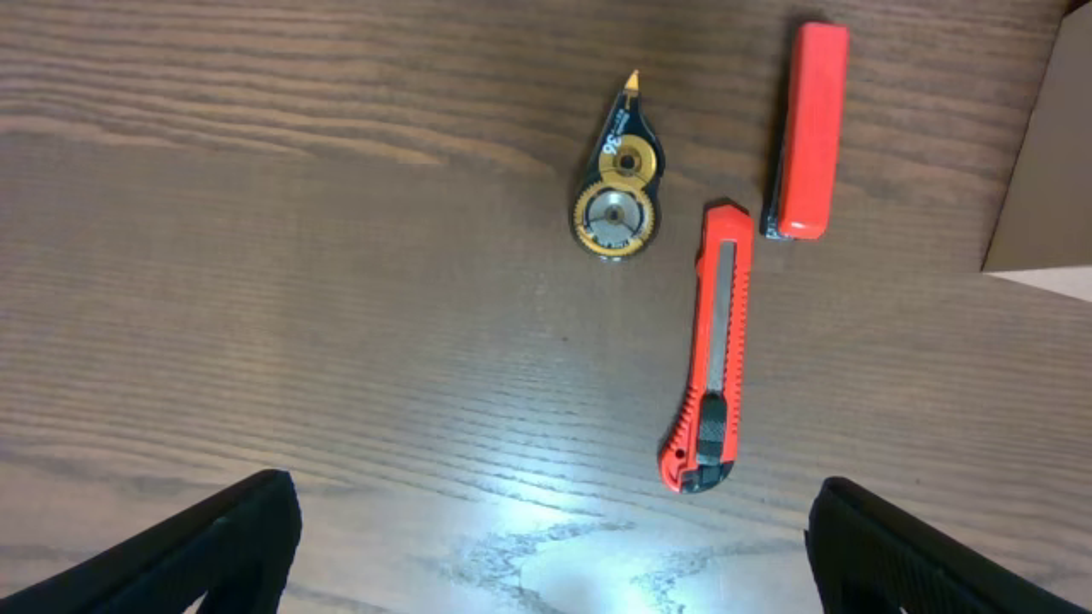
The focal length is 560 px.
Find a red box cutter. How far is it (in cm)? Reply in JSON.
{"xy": [703, 440], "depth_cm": 28.0}
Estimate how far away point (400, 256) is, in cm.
30.5
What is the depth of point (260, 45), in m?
0.312
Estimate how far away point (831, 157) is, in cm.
24.8
